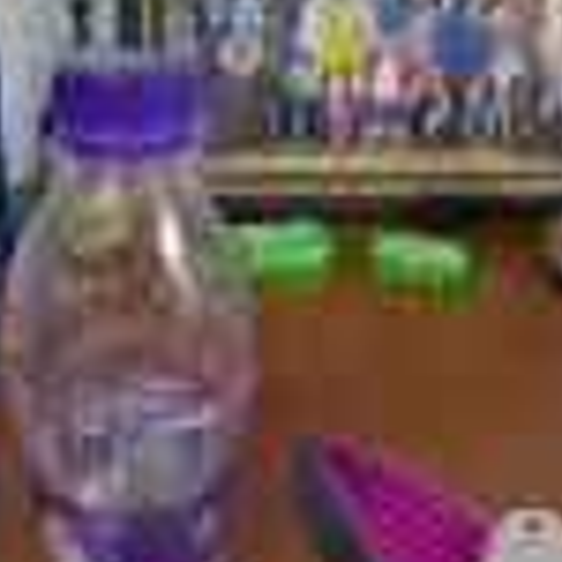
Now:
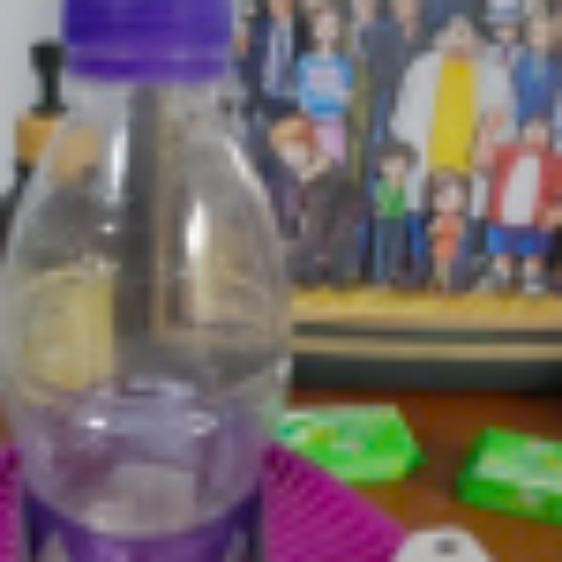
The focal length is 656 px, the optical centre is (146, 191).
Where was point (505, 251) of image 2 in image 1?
[379, 120]
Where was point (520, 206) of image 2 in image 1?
[387, 89]
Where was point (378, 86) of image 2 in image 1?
[285, 14]
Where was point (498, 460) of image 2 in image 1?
[388, 246]
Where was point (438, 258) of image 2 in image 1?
[332, 127]
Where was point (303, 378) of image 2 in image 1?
[249, 213]
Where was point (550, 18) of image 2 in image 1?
out of view
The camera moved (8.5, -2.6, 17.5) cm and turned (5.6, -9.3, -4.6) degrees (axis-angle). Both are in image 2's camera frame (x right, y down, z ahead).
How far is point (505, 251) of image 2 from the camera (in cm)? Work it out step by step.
Same point in image 1: (379, 120)
Lens distortion: too large to triangulate
Depth: about 35.2 cm
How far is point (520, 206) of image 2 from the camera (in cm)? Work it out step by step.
Same point in image 1: (387, 89)
Lens distortion: too large to triangulate
Depth: about 34.7 cm
